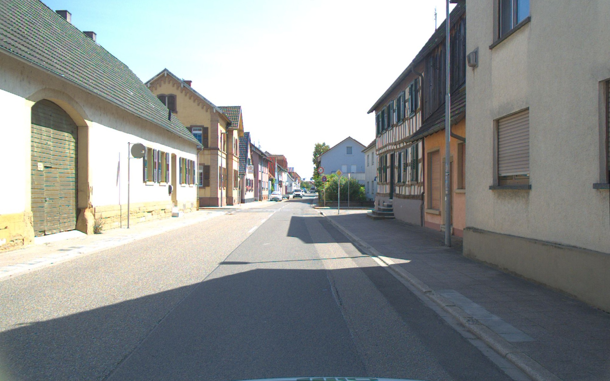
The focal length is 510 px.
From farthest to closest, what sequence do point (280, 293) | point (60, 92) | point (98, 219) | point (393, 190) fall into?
point (393, 190)
point (98, 219)
point (60, 92)
point (280, 293)

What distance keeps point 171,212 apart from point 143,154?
27.4 ft

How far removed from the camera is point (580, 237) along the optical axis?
7.12 meters

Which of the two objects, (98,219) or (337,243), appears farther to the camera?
(98,219)

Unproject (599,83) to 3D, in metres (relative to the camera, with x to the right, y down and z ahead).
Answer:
(3.74, -1.29, 6.63)

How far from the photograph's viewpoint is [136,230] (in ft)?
63.7

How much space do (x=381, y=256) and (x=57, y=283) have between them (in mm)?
6876

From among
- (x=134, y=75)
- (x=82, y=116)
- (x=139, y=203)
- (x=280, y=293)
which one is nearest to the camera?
(x=280, y=293)

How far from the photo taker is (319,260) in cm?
1127

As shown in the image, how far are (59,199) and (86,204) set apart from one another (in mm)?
1483

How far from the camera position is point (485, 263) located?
34.0ft

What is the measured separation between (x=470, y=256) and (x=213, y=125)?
37.5 metres

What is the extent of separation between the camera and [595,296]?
6597mm

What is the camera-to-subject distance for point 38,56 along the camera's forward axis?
13602 mm

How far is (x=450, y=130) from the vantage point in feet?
46.2

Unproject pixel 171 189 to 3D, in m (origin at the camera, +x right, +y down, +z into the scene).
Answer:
(-7.55, 0.12, 27.98)

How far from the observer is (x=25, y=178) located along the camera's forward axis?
12.9 m

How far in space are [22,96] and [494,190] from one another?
445 inches

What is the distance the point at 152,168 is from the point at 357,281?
1836 cm

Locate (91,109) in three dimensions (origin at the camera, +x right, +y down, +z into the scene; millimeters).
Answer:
(-7301, -2476, 17124)

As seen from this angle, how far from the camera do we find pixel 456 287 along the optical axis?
26.5 feet

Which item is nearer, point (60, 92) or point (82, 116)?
point (60, 92)

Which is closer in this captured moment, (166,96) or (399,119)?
(399,119)
